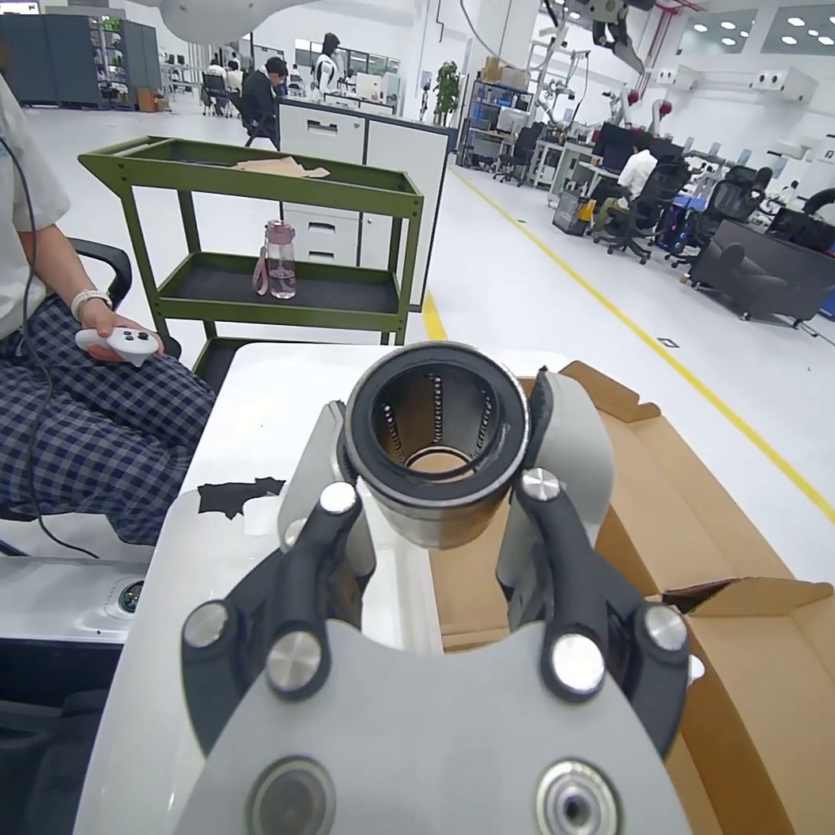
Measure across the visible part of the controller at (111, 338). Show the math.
True size ≈ 12.0 cm
Endpoints: (82, 329), (153, 353)
Size in the image = √((153 - 82)² + (353 - 329)²) = 75 px
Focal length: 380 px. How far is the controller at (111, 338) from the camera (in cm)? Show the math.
Distance from the camera = focal length × true size / size in the image = 380 × 12.0 / 75 = 60.8 cm
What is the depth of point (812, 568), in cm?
117.9
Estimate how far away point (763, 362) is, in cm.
249.3
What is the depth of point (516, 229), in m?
3.876
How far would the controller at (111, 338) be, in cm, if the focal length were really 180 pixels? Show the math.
Distance from the camera = focal length × true size / size in the image = 180 × 12.0 / 75 = 28.8 cm
